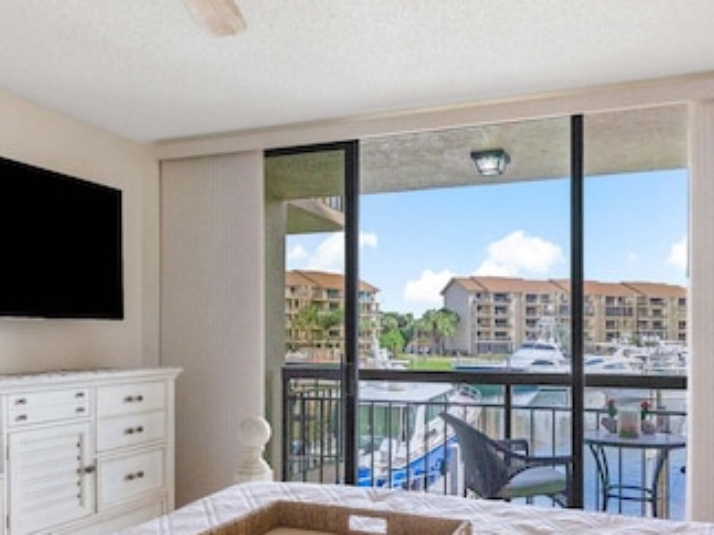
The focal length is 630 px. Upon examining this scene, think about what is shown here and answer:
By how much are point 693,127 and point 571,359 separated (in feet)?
4.15

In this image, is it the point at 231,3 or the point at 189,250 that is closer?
the point at 231,3

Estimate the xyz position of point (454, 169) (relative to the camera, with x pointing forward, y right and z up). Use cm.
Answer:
(410, 63, 60)

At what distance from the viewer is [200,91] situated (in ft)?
11.1

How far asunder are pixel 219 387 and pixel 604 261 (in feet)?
7.86

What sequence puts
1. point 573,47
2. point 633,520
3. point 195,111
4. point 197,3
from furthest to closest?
point 195,111, point 573,47, point 197,3, point 633,520

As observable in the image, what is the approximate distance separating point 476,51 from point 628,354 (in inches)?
74.8

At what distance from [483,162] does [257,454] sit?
2.16m

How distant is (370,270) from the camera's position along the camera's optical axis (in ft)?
12.8

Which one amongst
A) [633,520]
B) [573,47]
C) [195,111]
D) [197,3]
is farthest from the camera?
[195,111]

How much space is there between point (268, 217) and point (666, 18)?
2621mm

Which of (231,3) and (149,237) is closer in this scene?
(231,3)

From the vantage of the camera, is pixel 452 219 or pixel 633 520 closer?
pixel 633 520

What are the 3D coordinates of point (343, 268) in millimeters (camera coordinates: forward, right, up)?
(3785, -64, -25)

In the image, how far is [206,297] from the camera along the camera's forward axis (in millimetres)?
4051

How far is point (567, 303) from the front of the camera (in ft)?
10.9

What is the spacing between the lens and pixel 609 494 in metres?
3.72

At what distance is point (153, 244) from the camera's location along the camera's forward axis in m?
4.23

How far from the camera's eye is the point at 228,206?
404 centimetres

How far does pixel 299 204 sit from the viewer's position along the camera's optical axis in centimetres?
444

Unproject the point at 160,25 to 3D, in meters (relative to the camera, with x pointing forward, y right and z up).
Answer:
(2.70, -0.75, 0.92)

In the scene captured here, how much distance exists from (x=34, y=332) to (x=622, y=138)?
11.1 feet

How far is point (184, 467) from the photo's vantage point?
156 inches
